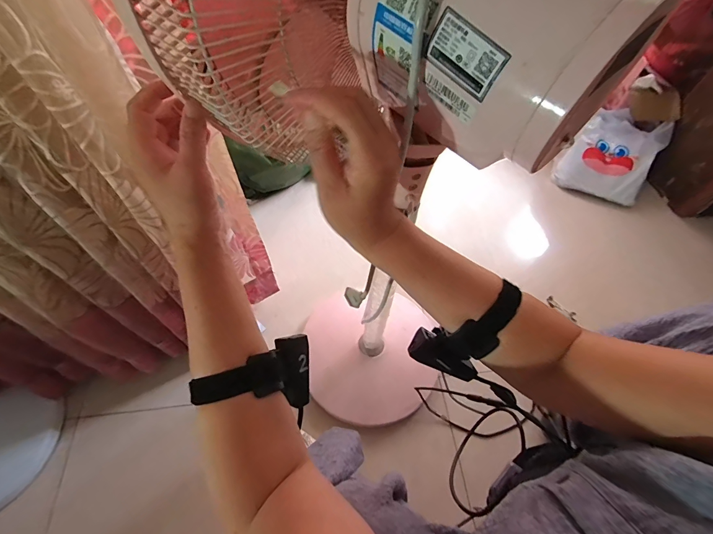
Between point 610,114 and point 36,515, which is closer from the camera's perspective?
point 36,515

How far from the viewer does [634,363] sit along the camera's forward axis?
26.5 cm

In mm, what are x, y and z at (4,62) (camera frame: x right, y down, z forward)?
(-303, -176, 300)

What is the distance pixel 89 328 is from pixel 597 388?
701 millimetres

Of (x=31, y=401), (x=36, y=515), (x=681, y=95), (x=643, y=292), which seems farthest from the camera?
(x=643, y=292)

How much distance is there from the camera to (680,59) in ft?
3.736

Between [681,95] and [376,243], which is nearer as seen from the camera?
[376,243]

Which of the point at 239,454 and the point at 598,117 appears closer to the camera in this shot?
the point at 239,454

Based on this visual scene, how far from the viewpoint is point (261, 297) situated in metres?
0.849

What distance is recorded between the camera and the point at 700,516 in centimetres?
19.8

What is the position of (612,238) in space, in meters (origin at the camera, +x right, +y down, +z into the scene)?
(0.995, -0.110, 1.359)

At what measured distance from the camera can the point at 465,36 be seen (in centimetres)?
19.8

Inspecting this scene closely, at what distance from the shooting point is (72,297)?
52.5 centimetres

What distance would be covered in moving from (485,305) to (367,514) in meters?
0.201

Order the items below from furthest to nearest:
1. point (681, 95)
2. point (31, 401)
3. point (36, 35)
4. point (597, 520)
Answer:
point (681, 95)
point (31, 401)
point (36, 35)
point (597, 520)

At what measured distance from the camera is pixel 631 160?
1.206 metres

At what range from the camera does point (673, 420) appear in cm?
23.6

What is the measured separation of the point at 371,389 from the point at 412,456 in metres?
0.160

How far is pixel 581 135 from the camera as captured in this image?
4.097 ft

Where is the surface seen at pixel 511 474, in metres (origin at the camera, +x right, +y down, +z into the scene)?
(0.187, 0.250, 0.420)

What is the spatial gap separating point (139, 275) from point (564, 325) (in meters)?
0.582

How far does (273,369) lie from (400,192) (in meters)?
0.216

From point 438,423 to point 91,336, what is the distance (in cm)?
69.4
